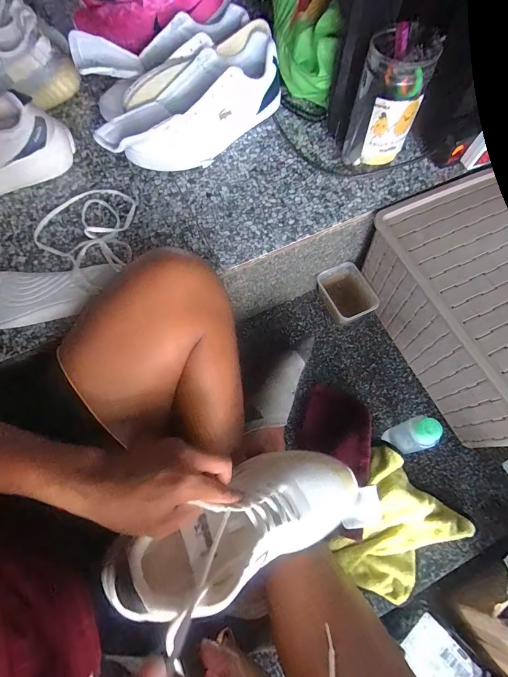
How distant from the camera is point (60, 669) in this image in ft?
0.889

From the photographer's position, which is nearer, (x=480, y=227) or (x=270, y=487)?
(x=270, y=487)

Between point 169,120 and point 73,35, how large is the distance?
7.27 inches

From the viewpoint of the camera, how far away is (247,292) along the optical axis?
0.588 metres

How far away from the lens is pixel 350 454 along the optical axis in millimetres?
521

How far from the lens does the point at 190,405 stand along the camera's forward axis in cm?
41.7

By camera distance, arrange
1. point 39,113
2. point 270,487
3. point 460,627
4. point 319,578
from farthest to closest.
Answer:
point 460,627 → point 39,113 → point 319,578 → point 270,487

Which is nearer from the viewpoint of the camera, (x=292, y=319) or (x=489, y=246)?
(x=489, y=246)

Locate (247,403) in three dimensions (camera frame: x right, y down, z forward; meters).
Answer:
(-0.010, 0.101, 0.546)

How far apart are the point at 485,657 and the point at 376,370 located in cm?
47.3

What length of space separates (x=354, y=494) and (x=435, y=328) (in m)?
0.269

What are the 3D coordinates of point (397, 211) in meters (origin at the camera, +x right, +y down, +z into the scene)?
(0.226, -0.199, 0.555)

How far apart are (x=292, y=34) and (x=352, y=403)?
620 millimetres

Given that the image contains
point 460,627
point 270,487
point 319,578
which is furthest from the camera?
point 460,627

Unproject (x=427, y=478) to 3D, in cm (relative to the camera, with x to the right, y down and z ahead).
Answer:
(28.3, 22.7, 57.3)

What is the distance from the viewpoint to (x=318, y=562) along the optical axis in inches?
17.66

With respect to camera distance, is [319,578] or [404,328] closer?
[319,578]

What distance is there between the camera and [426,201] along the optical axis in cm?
56.5

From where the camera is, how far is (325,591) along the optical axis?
424mm

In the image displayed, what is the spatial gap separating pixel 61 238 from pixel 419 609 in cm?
80.3

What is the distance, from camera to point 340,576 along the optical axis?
43.9 centimetres

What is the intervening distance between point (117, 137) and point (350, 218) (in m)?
0.366

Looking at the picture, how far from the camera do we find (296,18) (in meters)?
0.589
